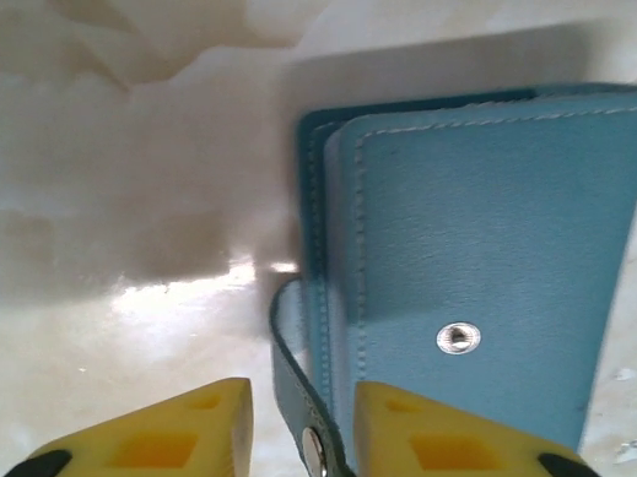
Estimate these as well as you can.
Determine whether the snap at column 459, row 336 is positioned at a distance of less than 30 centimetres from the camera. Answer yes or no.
Yes
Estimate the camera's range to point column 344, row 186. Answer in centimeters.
~9.4 centimetres
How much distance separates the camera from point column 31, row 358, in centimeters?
~11.3 centimetres
